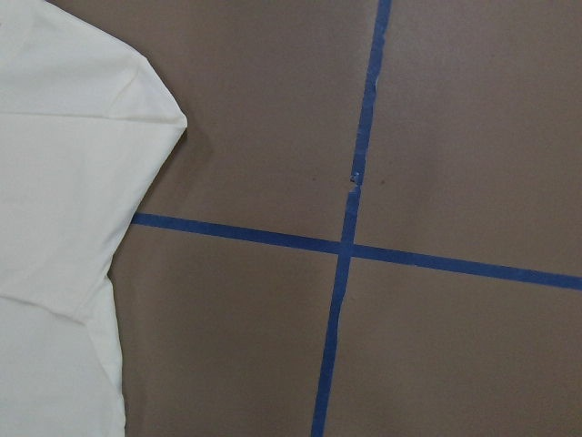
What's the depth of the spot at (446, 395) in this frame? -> I'd estimate 327 mm.
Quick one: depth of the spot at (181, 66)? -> Around 349 mm.
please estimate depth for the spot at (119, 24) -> 354 mm from the camera.
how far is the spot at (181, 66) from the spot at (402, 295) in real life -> It's about 259 mm.
